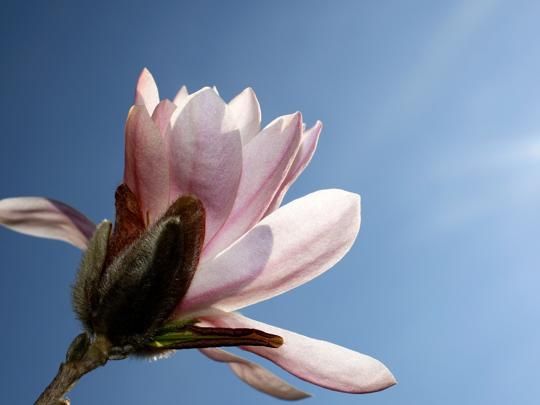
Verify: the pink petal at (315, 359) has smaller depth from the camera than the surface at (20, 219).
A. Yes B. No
A
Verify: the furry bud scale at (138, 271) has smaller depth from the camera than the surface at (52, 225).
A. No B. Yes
B
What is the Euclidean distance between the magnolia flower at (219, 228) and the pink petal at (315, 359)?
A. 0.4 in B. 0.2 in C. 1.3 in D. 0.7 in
C
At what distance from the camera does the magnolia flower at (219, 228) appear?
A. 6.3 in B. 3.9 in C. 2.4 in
B
